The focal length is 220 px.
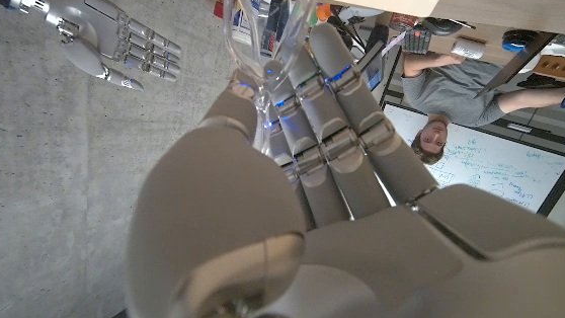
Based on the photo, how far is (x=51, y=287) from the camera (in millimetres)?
930

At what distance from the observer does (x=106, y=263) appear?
43.55 inches

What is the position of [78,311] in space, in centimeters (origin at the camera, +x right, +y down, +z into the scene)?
(-97.0, 66.8, 106.3)

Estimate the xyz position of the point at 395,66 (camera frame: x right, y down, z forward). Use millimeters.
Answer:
(942, -708, 1874)

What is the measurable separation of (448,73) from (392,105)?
23.27 inches

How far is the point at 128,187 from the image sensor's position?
1.07 m

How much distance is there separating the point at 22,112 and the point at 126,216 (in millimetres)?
566

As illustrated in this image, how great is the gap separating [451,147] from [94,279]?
7.765ft

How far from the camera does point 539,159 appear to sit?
148.1 centimetres

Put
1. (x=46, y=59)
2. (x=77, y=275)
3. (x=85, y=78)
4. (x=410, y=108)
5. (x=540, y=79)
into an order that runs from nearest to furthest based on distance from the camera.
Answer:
(x=46, y=59) → (x=85, y=78) → (x=77, y=275) → (x=540, y=79) → (x=410, y=108)

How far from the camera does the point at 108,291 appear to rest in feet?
3.82

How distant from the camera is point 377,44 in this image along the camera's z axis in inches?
26.87

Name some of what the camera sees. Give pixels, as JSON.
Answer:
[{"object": "glasses", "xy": [262, 31]}]

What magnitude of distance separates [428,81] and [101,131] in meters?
1.72

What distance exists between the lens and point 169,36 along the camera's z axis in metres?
1.00

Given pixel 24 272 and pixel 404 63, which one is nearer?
pixel 24 272

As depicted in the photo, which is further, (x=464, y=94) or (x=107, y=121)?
(x=464, y=94)

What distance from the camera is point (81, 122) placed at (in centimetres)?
83.7
